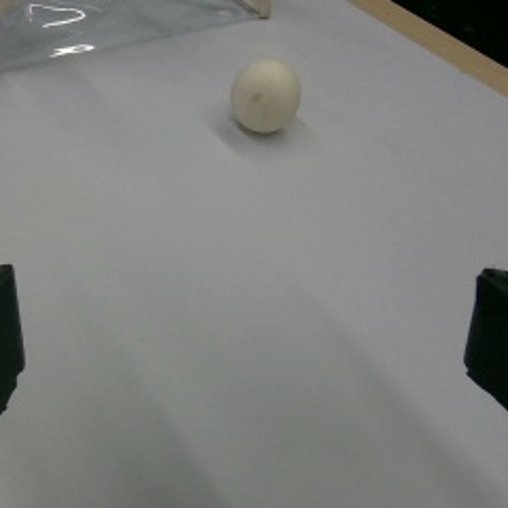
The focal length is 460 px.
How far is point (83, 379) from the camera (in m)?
0.17
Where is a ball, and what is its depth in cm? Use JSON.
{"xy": [265, 96], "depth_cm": 24.4}
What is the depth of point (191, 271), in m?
0.20
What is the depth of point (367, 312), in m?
0.20
